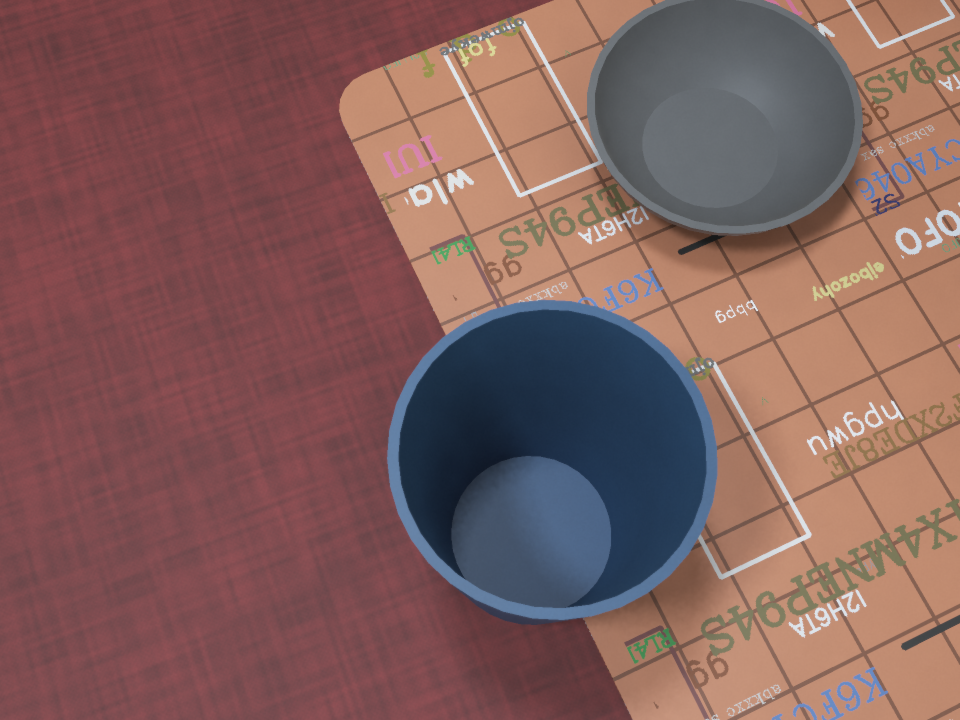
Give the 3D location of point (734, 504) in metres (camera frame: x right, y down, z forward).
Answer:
(0.091, 0.052, 0.443)

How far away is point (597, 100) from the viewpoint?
46.5cm

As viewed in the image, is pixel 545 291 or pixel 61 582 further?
pixel 545 291

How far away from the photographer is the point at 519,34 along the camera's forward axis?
0.51 m

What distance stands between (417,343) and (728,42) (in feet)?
0.57

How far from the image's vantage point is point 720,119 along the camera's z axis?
19.33 inches

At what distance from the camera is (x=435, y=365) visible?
344 millimetres

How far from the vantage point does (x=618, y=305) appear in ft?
1.53

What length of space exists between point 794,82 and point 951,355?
12.2cm

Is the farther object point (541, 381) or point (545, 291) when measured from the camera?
point (545, 291)

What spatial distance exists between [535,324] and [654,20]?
18.0cm

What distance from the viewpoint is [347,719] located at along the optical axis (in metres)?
0.42

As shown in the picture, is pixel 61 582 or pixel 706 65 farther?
pixel 706 65

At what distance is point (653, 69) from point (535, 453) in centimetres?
16.4

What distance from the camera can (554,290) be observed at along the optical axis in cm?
47.0

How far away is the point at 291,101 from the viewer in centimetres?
49.7

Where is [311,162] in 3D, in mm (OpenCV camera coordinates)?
(-67, -78, 488)
